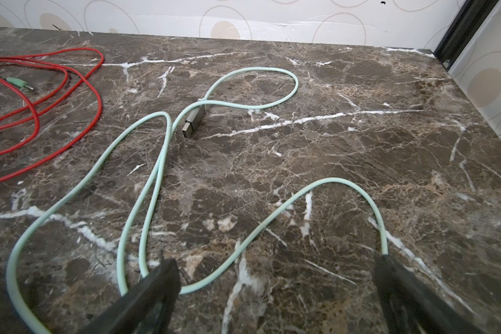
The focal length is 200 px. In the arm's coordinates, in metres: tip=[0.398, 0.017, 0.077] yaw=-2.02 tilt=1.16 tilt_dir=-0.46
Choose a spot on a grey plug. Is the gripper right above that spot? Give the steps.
Grey plug: pixel (195, 121)
Where the gripper would land: (274, 288)
Gap right in the image ≈ -0.089 m
Gap up in the image ≈ 0.147 m
Image right, in the arm's axes = (cos(yaw), sin(yaw)) = (cos(-2.02), sin(-2.02)) = (-0.434, -0.901)
Image up, in the arm's axes = (-sin(yaw), cos(yaw)) = (0.901, -0.434)
Move = gap right × image right + gap up × image up = -0.089 × (-0.434, -0.901) + 0.147 × (0.901, -0.434) = (0.171, 0.016) m
Target = tip + move = (0.398, 0.017) + (0.171, 0.016) = (0.569, 0.033) m
Distance to move = √(0.171² + 0.016²) = 0.172 m
Lined up (within 0.02 m)? 0.172 ≥ 0.02, so no
